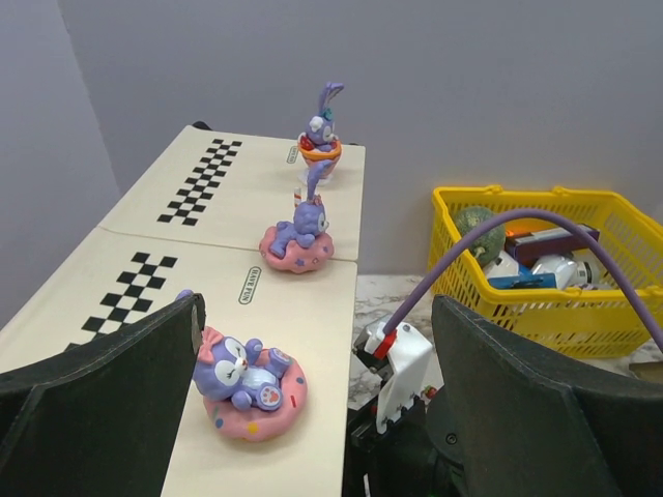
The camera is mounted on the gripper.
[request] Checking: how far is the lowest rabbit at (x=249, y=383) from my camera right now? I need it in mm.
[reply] 239 mm
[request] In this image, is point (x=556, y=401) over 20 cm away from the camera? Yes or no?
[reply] no
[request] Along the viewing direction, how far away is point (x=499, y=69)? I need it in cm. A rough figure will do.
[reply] 72 cm
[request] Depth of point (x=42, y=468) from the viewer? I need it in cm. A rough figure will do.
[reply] 7 cm
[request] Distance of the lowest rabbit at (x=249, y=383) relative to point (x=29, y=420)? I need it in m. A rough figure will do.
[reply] 0.18 m
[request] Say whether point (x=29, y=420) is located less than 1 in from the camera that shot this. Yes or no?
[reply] no
